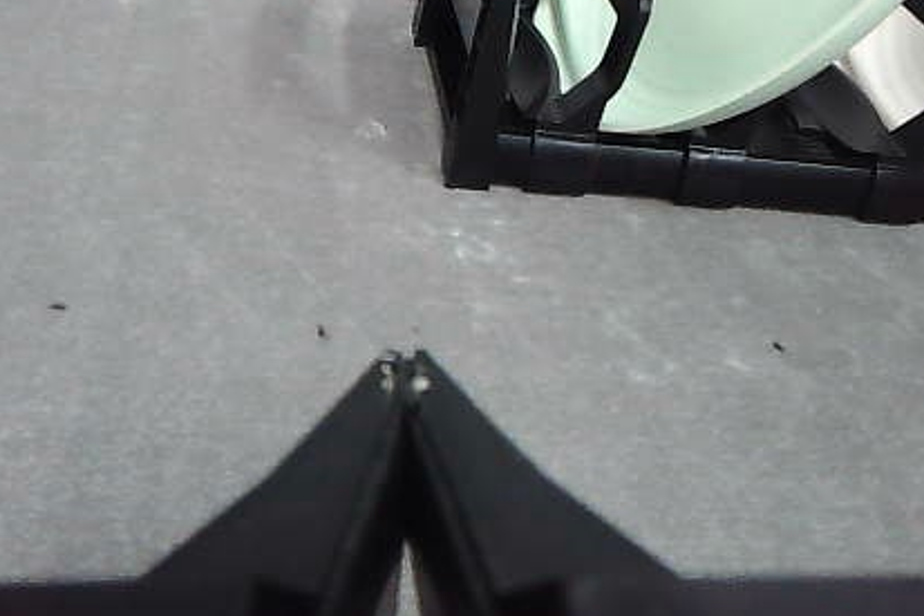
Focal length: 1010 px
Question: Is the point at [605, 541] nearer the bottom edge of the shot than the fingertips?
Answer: Yes

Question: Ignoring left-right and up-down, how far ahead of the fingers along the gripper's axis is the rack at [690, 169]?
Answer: 0.240 meters

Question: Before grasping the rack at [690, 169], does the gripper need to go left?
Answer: No

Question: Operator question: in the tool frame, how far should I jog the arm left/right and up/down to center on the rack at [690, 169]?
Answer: Right: 0.107 meters and down: 0.057 meters

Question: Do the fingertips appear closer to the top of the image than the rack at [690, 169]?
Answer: No

